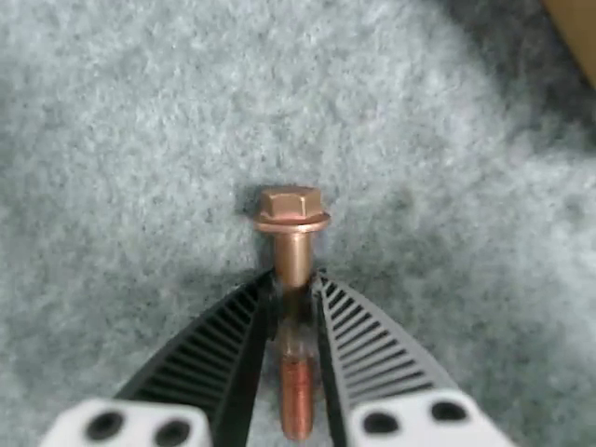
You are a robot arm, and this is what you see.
sensor-to-surface at (20, 338) distance (cm) = 13
distance to the copper bolt at (291, 215) minus distance to the surface at (345, 371) (cm) = 2
the surface at (297, 300) z distance from camera (cm) = 11
est. distance the copper bolt at (291, 215) to the surface at (106, 324) (cm) = 7
